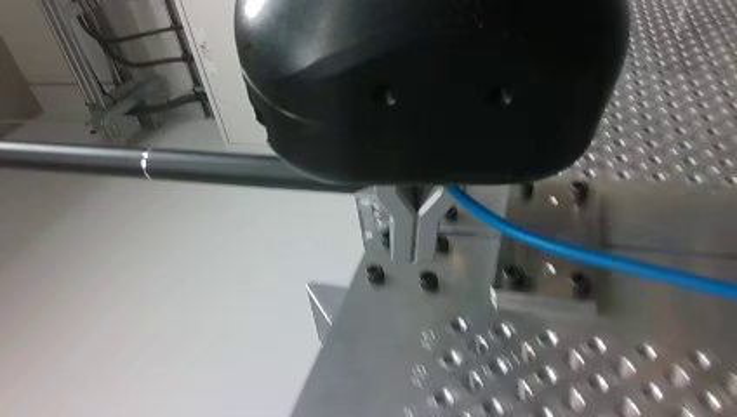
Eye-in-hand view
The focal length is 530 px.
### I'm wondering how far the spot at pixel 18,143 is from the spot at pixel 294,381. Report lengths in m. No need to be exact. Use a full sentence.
Going straight from the spot at pixel 294,381 to the spot at pixel 18,143 covers 0.73 m.

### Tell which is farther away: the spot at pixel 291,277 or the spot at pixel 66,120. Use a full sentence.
Of the spot at pixel 291,277 and the spot at pixel 66,120, the more distant from the viewpoint is the spot at pixel 66,120.

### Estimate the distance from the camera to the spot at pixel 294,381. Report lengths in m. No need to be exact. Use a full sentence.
The camera's distance to the spot at pixel 294,381 comes out to 1.11 m.

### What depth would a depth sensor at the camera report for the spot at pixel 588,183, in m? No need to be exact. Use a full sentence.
The estimated depth of the spot at pixel 588,183 from the camera is 0.32 m.

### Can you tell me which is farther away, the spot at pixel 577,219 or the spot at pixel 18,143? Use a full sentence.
Out of the spot at pixel 577,219 and the spot at pixel 18,143, the one further from the camera is the spot at pixel 18,143.

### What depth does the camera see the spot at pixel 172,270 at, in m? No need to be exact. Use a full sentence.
From the viewpoint of this photo, the spot at pixel 172,270 is 1.43 m away.

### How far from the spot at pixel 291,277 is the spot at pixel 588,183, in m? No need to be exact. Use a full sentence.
The actual distance between the spot at pixel 588,183 and the spot at pixel 291,277 is close to 1.09 m.

